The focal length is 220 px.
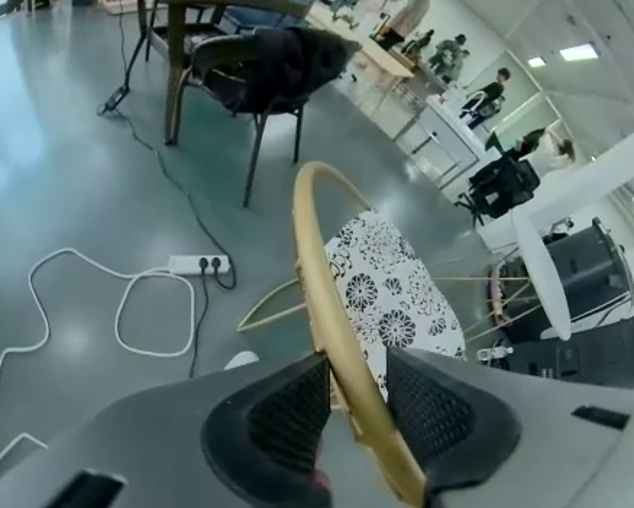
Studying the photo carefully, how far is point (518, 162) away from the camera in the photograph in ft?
5.148

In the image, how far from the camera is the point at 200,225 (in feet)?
2.756

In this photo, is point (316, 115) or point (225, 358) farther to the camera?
point (316, 115)

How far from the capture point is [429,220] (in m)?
1.546

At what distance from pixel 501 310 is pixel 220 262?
1.902 m

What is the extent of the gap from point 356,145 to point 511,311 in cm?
181.5

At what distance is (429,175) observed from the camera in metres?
1.872

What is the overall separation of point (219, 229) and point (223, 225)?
26 millimetres

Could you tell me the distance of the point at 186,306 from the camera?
2.344 ft

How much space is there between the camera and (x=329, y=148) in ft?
4.486

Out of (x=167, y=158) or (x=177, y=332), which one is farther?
(x=167, y=158)

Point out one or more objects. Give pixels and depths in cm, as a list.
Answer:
- dark chair (267, 71): 45.0 cm

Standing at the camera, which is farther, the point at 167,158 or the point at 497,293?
the point at 497,293

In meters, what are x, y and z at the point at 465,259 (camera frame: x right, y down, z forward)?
(1.221, 0.063, 1.561)

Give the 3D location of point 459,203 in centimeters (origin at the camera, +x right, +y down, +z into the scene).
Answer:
(189.3, -67.6, 249.3)

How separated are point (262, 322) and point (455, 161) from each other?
1981 mm

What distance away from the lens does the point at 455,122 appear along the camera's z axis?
1414 millimetres

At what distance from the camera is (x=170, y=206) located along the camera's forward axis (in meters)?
0.813
